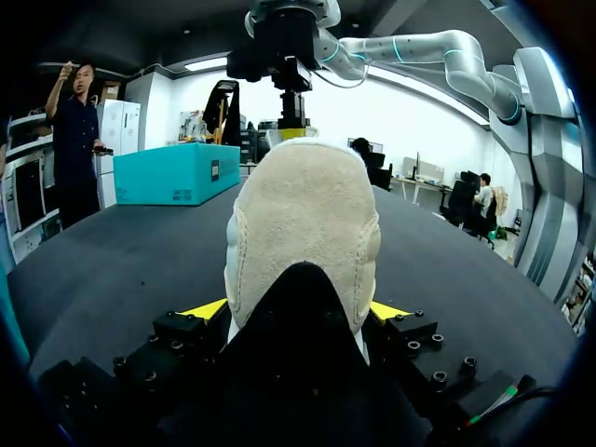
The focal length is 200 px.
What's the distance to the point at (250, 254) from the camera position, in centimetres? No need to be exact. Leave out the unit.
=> 8
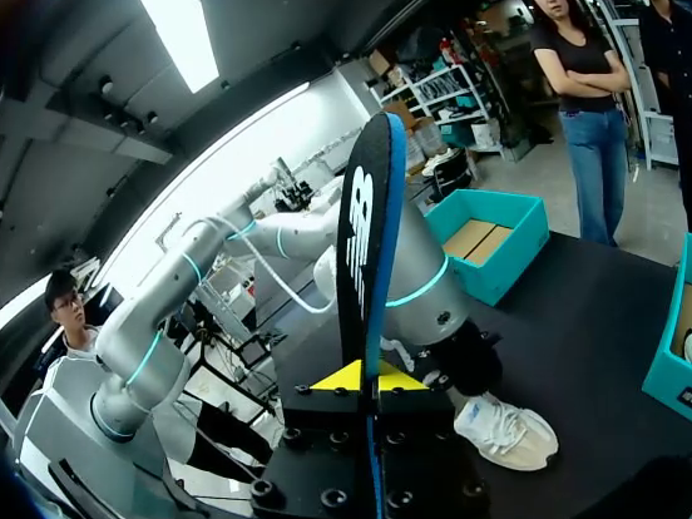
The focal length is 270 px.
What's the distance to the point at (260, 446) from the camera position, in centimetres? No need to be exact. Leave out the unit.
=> 124
